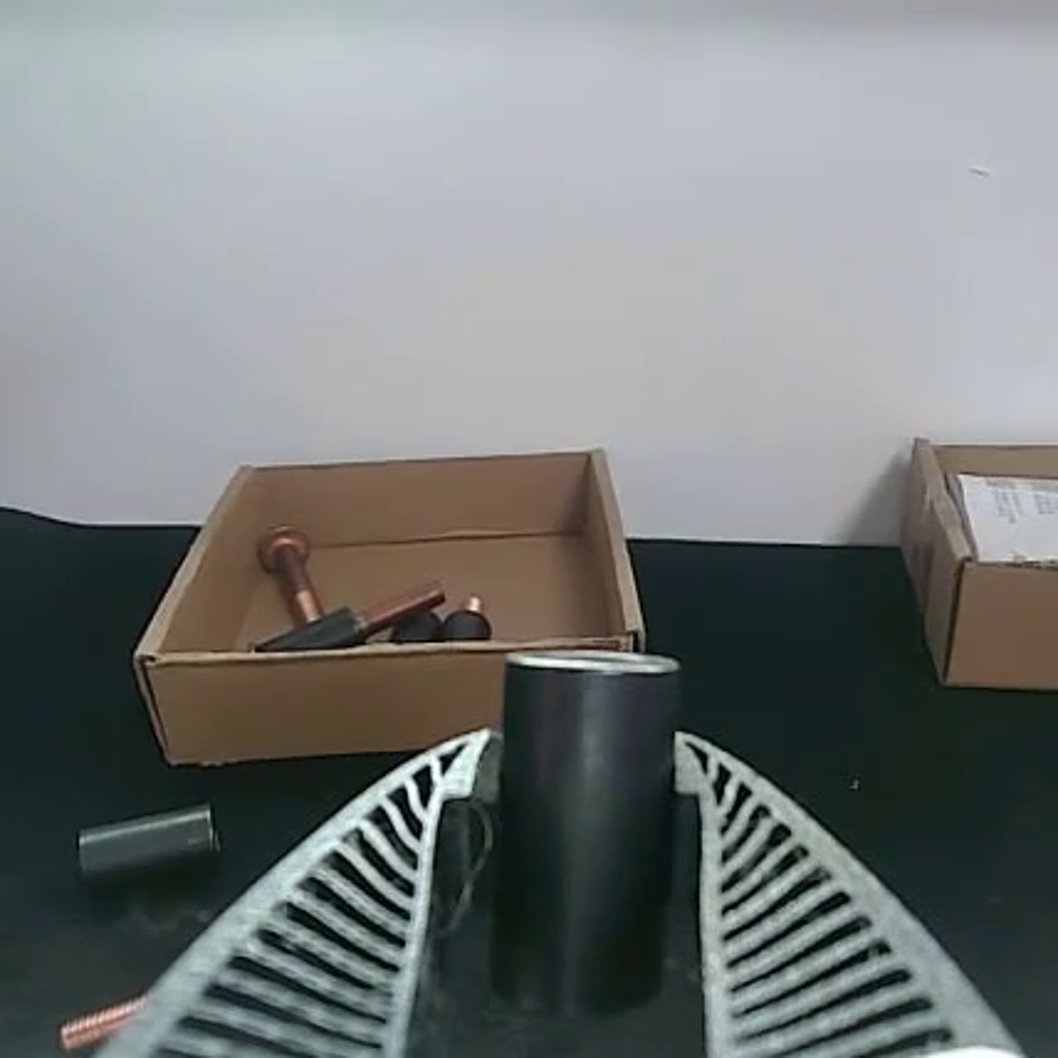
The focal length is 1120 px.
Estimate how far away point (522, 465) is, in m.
0.482
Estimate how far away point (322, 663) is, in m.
0.347
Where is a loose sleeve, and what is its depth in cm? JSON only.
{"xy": [149, 844], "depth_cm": 32.0}
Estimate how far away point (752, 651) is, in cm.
42.8
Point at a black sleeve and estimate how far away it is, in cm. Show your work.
Pixel: (587, 844)
Edges: (573, 1017), (593, 654)
Apparent size = √((593 − 573)² + (1017 − 654)²) = 364 px
Physical size ≈ 3.8 cm
Distance from the camera = focal length × physical size / apparent size = 1120 × 3.8 / 364 = 11.7 cm
